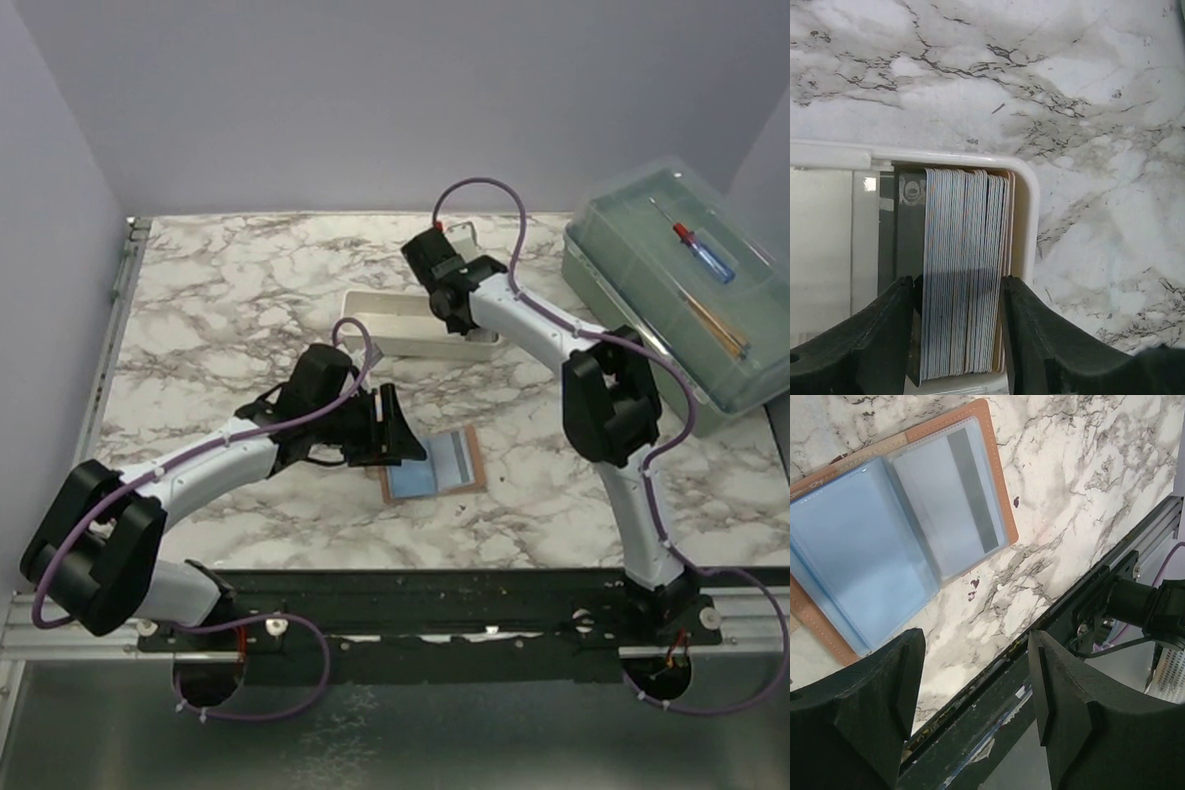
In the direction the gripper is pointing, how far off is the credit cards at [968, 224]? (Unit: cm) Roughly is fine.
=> About 2 cm.
